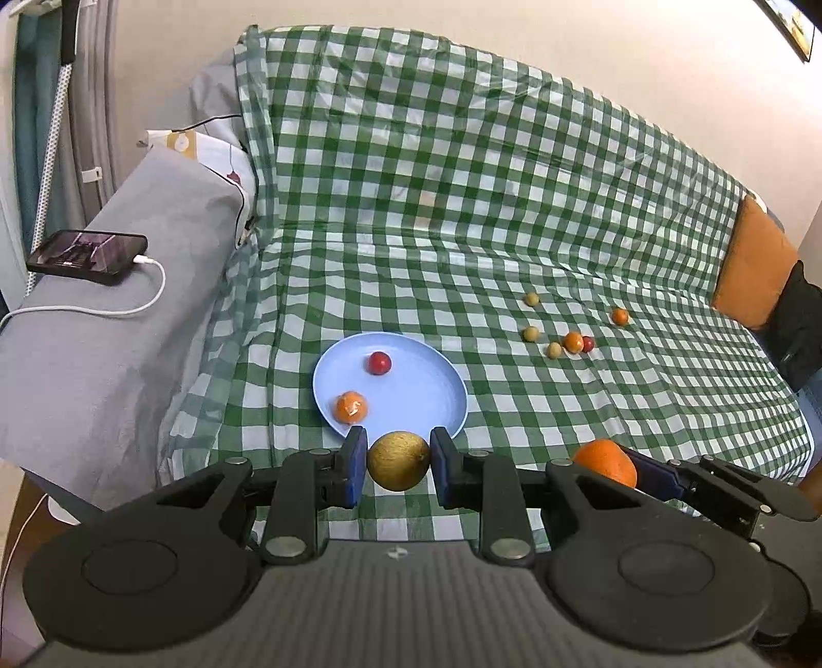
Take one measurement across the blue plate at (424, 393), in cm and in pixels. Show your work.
Actual size ≈ 19.6 cm
Edges: (314, 392), (464, 382)
Apparent size = √((464 − 314)² + (392 − 382)²) = 150 px
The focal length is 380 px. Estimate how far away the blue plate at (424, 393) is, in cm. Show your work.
Distance = focal length × actual size / apparent size = 380 × 19.6 / 150 = 49.7 cm
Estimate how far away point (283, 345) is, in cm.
49.6
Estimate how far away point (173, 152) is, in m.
0.48
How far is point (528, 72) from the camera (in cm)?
62.7
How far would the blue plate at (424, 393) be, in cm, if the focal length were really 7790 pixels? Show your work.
Distance = focal length × actual size / apparent size = 7790 × 19.6 / 150 = 1017.9 cm
